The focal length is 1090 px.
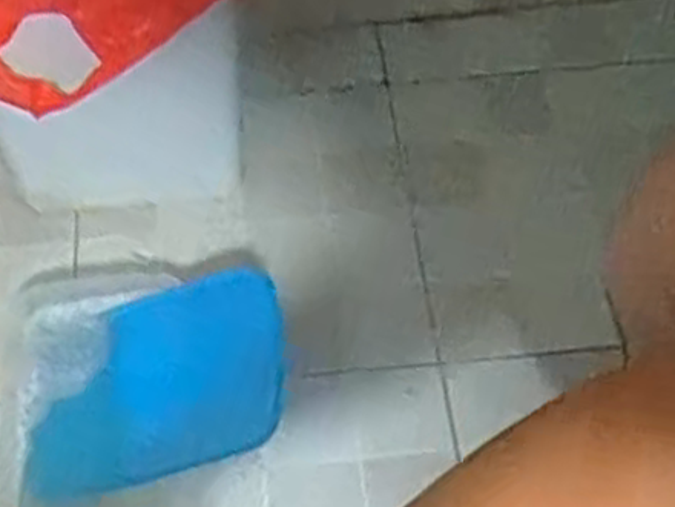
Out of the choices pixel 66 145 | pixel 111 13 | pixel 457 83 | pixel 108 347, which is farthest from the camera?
pixel 457 83

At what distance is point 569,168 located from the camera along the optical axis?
3.574 ft

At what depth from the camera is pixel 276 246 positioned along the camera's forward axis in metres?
0.958

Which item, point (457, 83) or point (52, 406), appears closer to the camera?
point (52, 406)

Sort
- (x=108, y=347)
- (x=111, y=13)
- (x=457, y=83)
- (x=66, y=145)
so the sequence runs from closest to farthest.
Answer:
(x=111, y=13), (x=108, y=347), (x=66, y=145), (x=457, y=83)

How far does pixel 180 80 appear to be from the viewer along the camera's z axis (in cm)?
87.0

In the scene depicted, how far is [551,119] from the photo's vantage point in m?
1.073

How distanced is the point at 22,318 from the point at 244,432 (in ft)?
0.683

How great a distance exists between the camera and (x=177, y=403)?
81.5 cm

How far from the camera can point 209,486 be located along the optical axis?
795 millimetres

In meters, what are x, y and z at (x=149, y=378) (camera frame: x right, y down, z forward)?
(-0.143, 0.094, 0.823)

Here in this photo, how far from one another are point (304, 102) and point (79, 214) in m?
0.229

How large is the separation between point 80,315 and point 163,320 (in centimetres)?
6.9

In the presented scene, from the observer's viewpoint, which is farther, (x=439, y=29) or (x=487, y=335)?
(x=439, y=29)

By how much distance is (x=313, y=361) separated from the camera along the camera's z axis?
84.7 cm

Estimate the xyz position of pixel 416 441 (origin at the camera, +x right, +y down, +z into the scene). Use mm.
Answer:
(60, 144, 855)

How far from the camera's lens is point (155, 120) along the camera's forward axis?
0.910 m

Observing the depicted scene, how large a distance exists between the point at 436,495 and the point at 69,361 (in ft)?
1.640

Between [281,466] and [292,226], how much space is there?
225 millimetres

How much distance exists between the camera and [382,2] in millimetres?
1394

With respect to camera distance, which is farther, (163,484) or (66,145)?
(66,145)

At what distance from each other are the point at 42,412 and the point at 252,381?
0.162m

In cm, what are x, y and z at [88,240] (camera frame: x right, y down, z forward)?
(-22.2, -1.2, 95.9)
